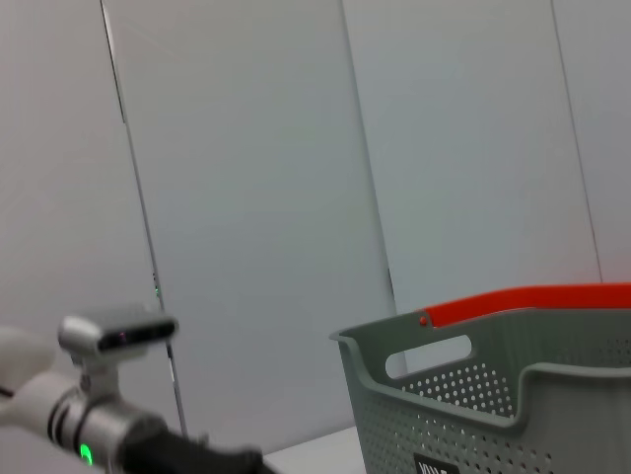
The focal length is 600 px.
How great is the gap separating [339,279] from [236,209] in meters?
0.20

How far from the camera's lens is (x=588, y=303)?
0.61 meters

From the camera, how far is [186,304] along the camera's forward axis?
858mm

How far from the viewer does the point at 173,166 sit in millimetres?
862

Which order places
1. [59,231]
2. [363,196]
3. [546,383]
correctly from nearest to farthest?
[546,383]
[59,231]
[363,196]

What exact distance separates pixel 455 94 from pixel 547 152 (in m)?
0.16

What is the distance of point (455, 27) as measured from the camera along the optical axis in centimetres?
76.3

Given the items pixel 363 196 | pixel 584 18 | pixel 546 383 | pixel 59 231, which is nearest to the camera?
pixel 546 383

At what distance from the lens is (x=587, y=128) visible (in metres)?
0.62

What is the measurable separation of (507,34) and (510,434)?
19.50 inches

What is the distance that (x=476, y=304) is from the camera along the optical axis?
68.0 centimetres

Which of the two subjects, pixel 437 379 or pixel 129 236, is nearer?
pixel 437 379

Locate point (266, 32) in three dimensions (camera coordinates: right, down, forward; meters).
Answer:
(-0.085, -0.320, 0.928)

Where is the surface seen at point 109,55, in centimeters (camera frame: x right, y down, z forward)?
(-29.7, -25.7, 84.4)

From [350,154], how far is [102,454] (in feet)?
2.07

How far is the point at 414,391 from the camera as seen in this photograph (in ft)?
2.10

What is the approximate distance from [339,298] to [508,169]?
0.35m

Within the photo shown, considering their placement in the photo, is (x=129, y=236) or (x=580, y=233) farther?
(x=129, y=236)

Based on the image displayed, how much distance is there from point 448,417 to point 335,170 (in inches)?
23.32

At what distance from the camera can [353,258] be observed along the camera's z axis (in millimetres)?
958

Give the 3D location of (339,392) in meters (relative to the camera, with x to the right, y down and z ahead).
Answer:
(0.028, 0.240, 0.937)

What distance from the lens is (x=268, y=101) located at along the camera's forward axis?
0.92 meters

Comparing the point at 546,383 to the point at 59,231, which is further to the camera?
the point at 59,231
